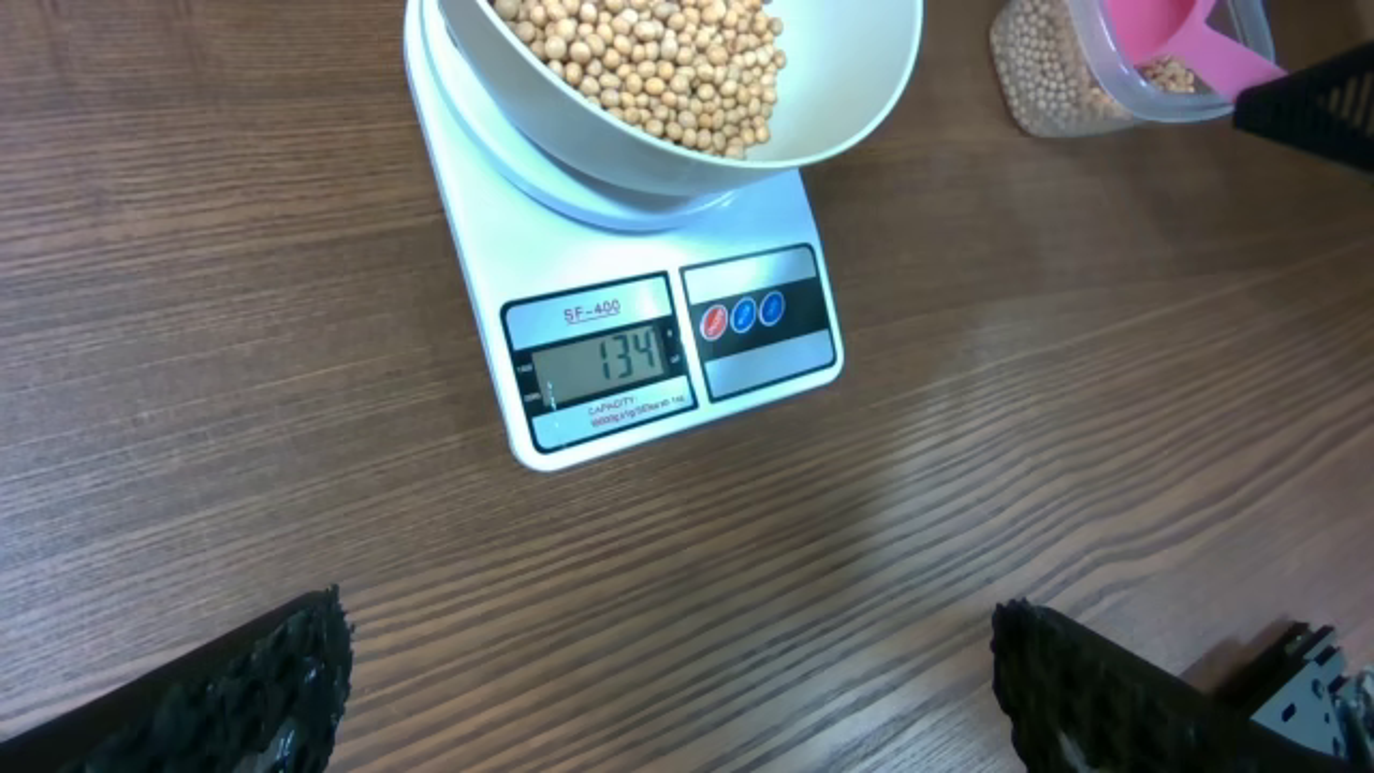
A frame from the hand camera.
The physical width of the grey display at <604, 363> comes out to 2.0 centimetres.
